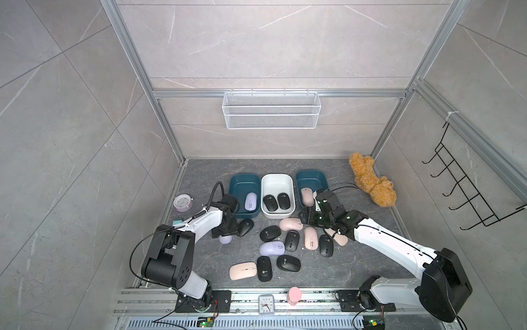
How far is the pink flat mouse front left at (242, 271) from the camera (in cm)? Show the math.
Edge pixels: (229, 271), (256, 271)
Physical size: about 11.1 cm
Size in pixels = 256 - 229 = 27 px
Focal length: about 200 px
Depth = focal length * physical size / size in pixels = 200 * 11.1 / 27 = 82.2 cm
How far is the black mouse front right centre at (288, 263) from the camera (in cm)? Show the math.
Edge pixels: (277, 263), (300, 263)
Physical size: about 10.0 cm
Size in pixels = 300 - 277 = 23 px
Depth = focal length * physical size / size in pixels = 200 * 10.0 / 23 = 87.0 cm
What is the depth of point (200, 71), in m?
0.873
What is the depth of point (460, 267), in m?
0.433
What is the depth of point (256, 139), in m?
1.169
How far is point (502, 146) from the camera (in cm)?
58.8
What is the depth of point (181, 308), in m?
0.735
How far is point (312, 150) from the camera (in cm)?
123.7
